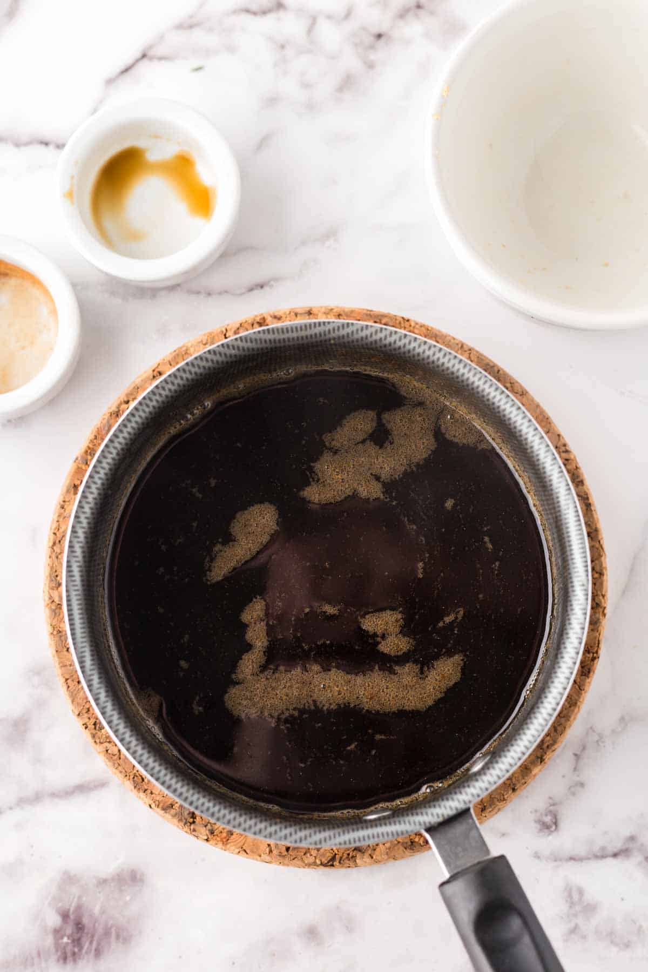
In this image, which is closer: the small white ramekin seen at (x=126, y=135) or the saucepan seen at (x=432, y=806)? The saucepan
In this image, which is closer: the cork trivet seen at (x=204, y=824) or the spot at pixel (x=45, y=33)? The cork trivet seen at (x=204, y=824)
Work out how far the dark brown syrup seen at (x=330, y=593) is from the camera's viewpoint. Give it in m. 0.36 m
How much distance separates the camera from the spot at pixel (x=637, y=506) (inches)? 16 in
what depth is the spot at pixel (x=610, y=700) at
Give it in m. 0.40 m
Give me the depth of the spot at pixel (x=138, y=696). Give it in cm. 36 cm
